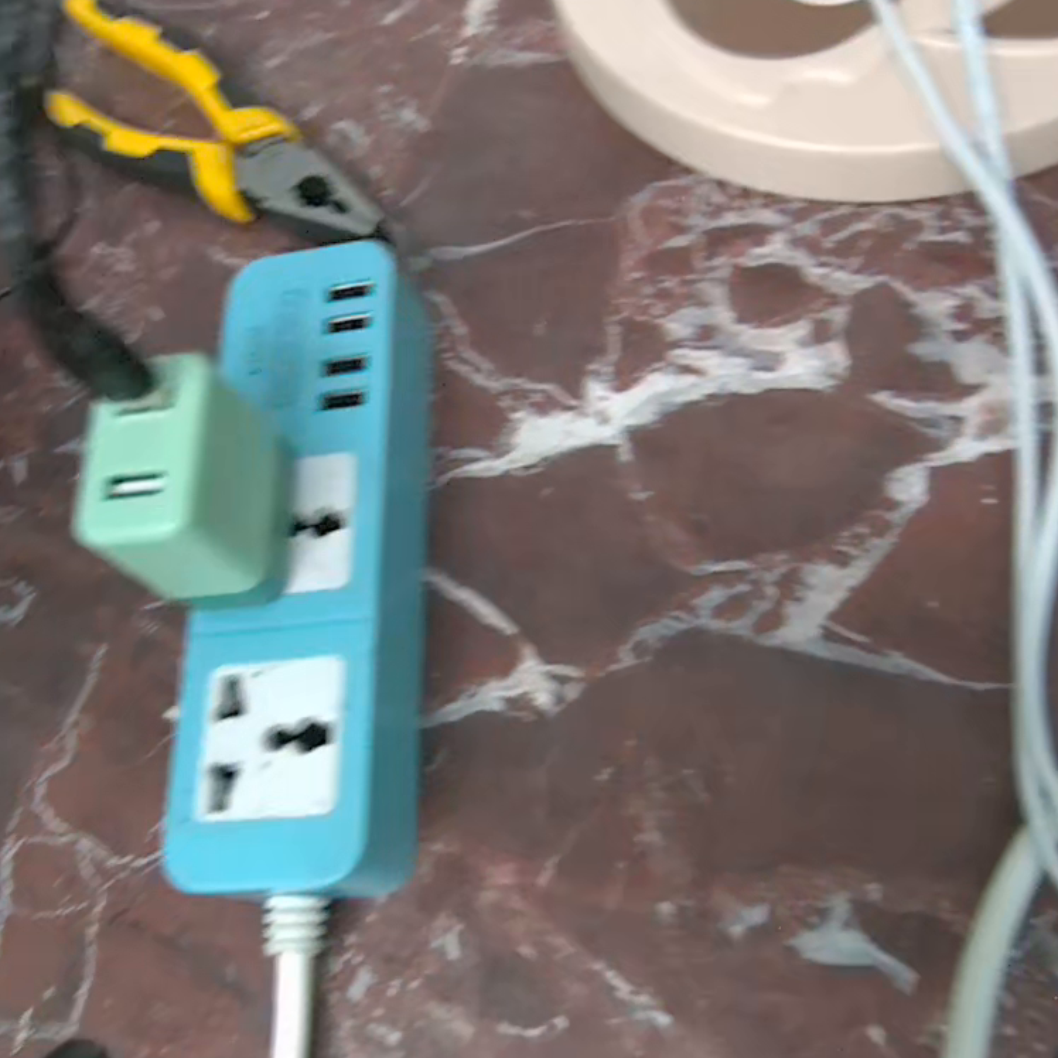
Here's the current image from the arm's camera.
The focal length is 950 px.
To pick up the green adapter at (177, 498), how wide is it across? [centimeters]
4.5 cm
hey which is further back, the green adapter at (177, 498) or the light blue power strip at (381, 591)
the light blue power strip
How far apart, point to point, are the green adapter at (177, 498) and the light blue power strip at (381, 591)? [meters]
0.054 m
